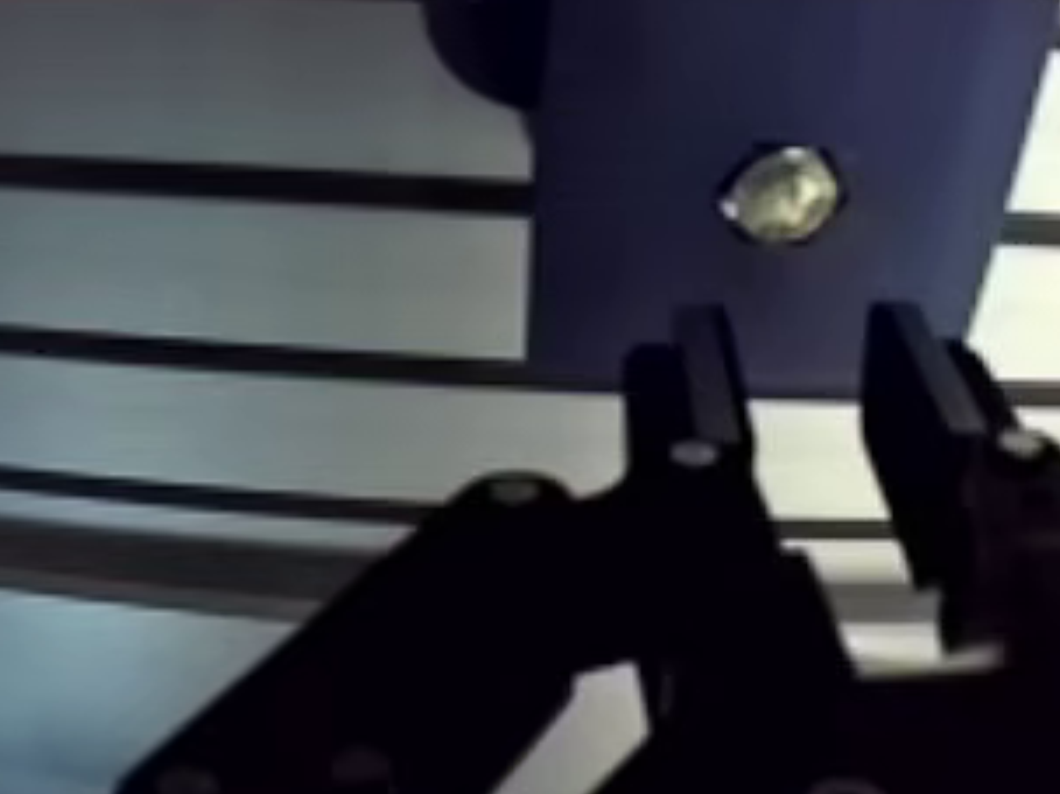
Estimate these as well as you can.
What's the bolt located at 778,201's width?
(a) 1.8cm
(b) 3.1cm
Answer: (a) 1.8cm
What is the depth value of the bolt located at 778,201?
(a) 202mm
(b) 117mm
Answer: (a) 202mm
